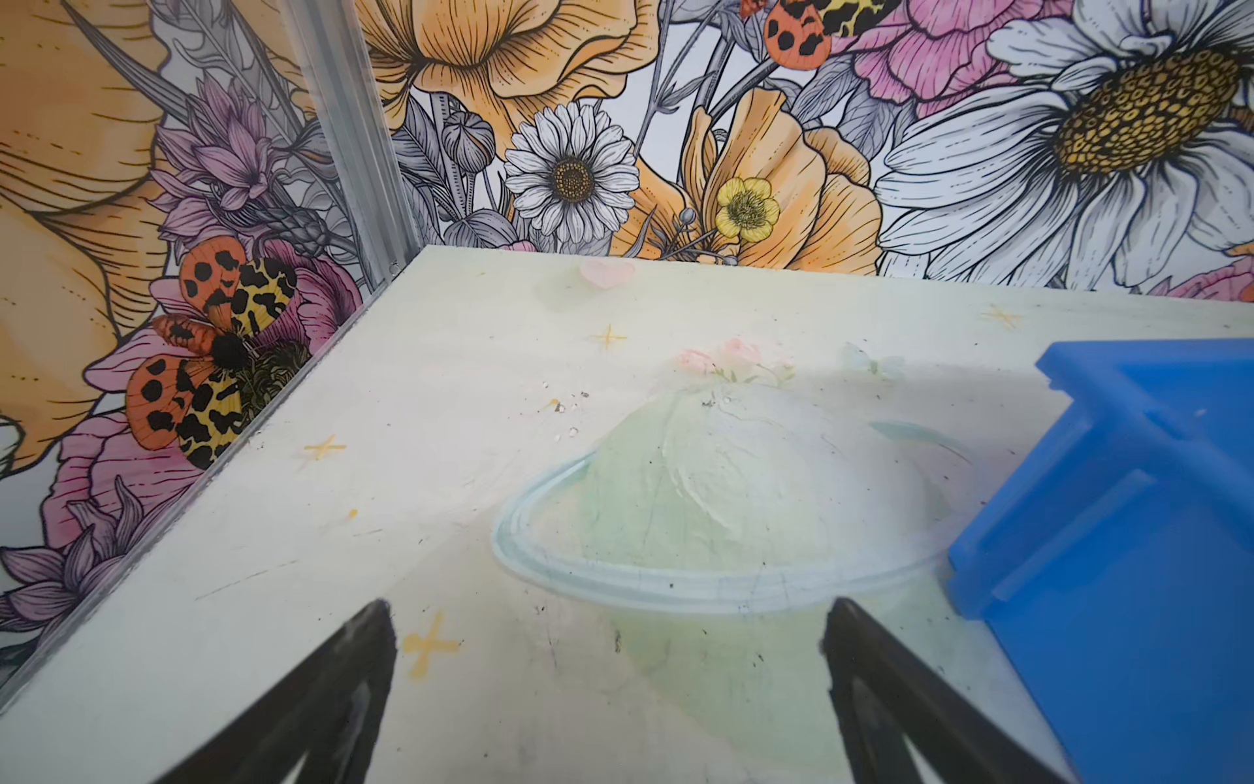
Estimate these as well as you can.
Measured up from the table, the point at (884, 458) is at 0.0 inches.
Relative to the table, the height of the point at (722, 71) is 5.8 inches.
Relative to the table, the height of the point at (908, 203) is 2.3 inches.
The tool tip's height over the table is 4.1 inches.
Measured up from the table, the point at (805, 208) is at 1.9 inches.
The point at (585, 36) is 6.5 inches above the table.
